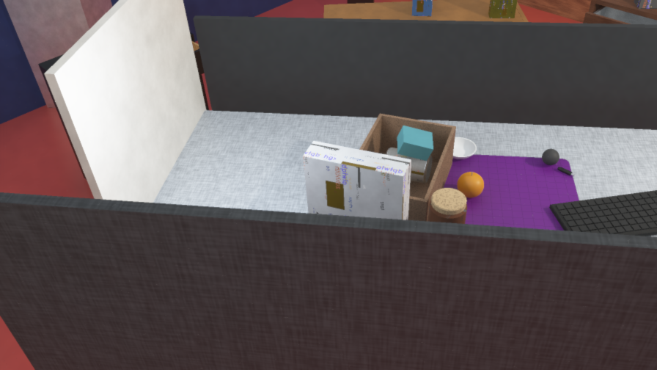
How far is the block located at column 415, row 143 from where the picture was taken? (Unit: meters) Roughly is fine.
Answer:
1.4 meters
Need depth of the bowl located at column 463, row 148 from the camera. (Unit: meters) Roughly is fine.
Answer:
1.6 meters
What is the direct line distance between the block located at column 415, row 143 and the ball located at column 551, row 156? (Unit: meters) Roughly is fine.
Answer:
0.4 meters
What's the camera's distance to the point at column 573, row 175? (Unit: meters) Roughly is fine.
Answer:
1.5 meters
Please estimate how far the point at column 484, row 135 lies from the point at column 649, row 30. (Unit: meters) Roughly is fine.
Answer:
0.5 meters
